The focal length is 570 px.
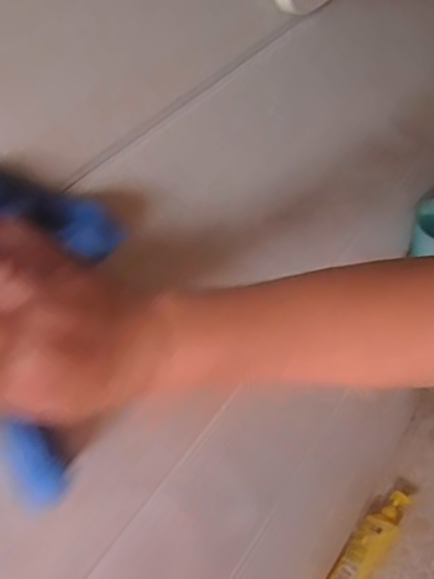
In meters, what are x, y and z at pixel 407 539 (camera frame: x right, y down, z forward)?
(0.404, 0.524, 1.237)

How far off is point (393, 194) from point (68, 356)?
78.5 centimetres

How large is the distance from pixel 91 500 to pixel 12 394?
113.3 centimetres

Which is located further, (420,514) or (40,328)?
(420,514)

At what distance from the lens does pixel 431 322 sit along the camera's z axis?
12.02 inches

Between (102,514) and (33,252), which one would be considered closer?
(33,252)

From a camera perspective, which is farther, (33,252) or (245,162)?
(245,162)

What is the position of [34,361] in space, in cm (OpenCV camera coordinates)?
(-8.1, 3.2, 26.8)

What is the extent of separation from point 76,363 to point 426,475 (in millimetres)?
1238

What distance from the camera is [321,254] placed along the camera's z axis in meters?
0.991

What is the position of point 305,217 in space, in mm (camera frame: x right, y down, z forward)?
(153, -126, 981)

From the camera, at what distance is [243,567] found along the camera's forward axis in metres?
1.350

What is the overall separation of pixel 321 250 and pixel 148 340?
2.405 ft

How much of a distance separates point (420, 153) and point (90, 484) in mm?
978

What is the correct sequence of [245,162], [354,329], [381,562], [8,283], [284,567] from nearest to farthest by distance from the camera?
[8,283], [354,329], [245,162], [381,562], [284,567]

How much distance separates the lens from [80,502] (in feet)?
4.280

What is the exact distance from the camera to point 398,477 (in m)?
1.326

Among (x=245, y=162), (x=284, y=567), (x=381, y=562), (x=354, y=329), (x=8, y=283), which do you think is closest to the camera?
(x=8, y=283)

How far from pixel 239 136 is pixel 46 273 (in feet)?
2.275

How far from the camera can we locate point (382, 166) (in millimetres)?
1013

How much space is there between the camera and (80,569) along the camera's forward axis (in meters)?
1.278

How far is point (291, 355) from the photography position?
320mm

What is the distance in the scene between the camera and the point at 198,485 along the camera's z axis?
1.345 m
